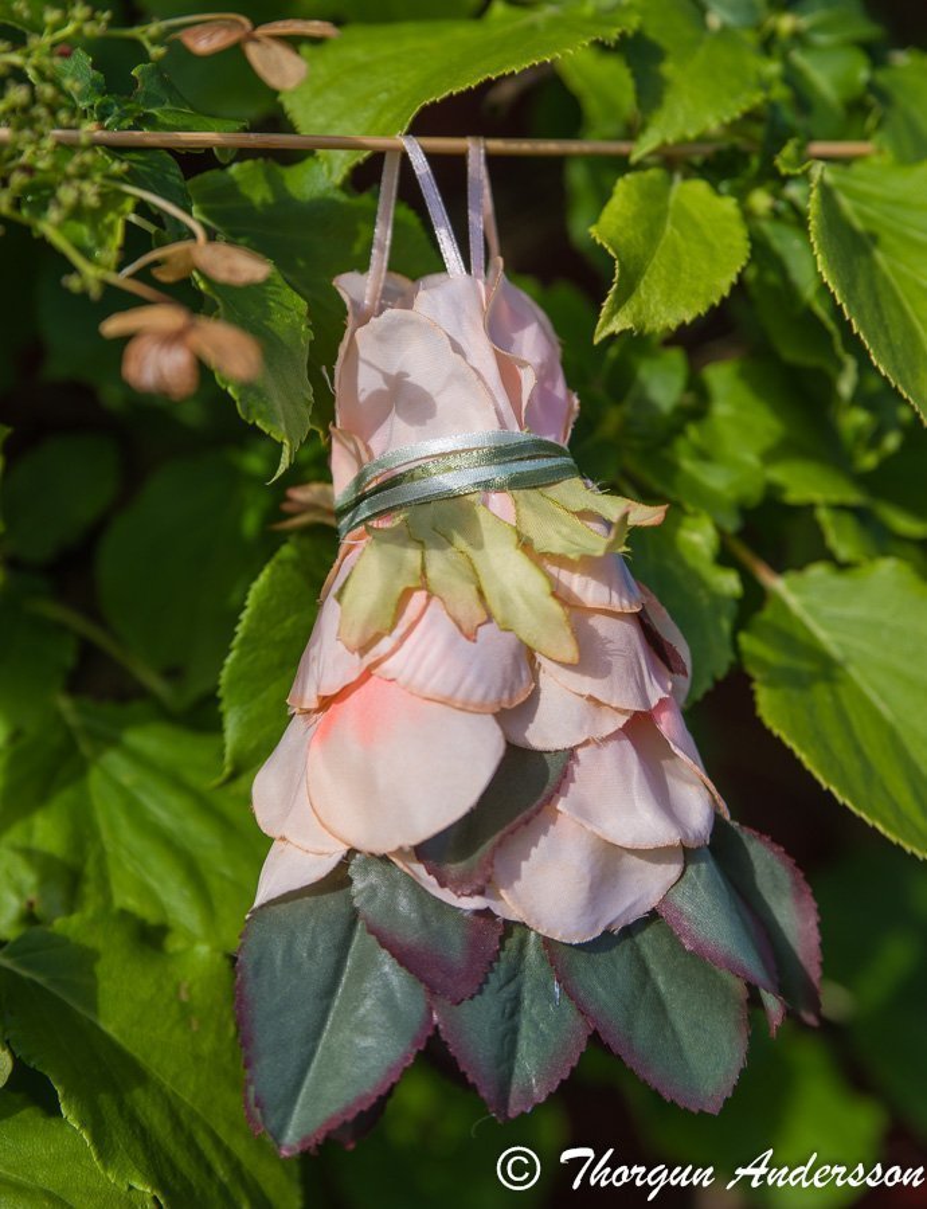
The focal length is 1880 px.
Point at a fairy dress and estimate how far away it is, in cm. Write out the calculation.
Pixel: (489, 743)
Opposite edges: (409, 139), (530, 1106)
Span in pixels = sqrt((530 - 409)**2 + (1106 - 139)**2) = 975 px
Physical span ~ 21.2 cm
Distance from the camera = focal length * physical span / span in pixels = 1880 * 21.2 / 975 = 40.9 cm
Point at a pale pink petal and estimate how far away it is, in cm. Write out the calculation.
Pixel: (398, 766)
Opposite edges: (309, 783), (504, 744)
Span in pixels = sqrt((504 - 309)**2 + (783 - 744)**2) = 199 px
Physical span ~ 4.1 cm
Distance from the camera = focal length * physical span / span in pixels = 1880 * 4.1 / 199 = 38.7 cm
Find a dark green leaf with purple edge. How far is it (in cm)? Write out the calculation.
Pixel: (320, 1014)
Opposite edges: (317, 1146), (320, 883)
Span in pixels = sqrt((320 - 317)**2 + (1146 - 883)**2) = 263 px
Physical span ~ 5.7 cm
Distance from the camera = focal length * physical span / span in pixels = 1880 * 5.7 / 263 = 40.7 cm
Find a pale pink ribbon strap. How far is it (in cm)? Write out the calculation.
Pixel: (382, 233)
Opposite edges: (368, 317), (394, 152)
Span in pixels = sqrt((394 - 368)**2 + (317 - 152)**2) = 167 px
Physical span ~ 4.0 cm
Distance from the camera = focal length * physical span / span in pixels = 1880 * 4.0 / 167 = 45.0 cm
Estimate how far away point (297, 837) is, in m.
0.40
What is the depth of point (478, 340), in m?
0.43
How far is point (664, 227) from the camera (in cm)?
50.6
